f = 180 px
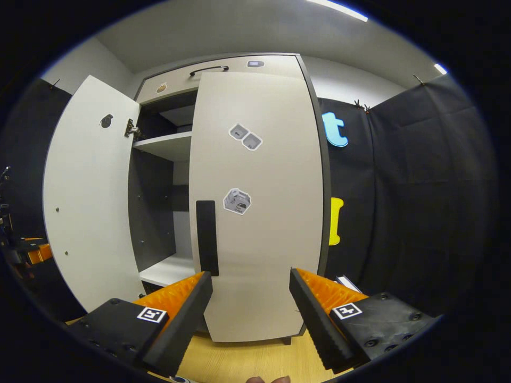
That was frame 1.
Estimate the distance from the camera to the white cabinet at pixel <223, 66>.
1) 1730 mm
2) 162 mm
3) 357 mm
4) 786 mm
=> 3
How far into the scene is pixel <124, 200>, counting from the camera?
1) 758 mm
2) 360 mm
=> 2
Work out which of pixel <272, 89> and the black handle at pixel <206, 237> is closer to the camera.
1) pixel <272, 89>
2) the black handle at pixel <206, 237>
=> 2
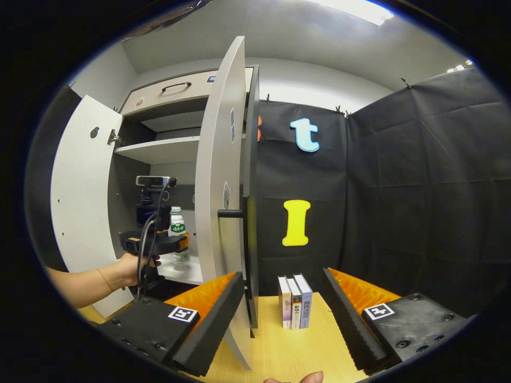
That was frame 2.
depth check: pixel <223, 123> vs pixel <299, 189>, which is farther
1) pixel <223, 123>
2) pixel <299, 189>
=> 2
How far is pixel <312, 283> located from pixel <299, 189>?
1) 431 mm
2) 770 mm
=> 2
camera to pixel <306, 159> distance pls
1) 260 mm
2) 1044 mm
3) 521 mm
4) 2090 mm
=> 2
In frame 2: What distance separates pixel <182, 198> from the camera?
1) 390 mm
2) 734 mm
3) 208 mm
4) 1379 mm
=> 2
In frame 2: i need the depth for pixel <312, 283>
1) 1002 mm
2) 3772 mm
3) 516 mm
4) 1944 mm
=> 1
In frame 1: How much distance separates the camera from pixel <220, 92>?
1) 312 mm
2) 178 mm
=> 1
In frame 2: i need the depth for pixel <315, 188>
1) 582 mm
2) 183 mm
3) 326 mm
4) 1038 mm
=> 4
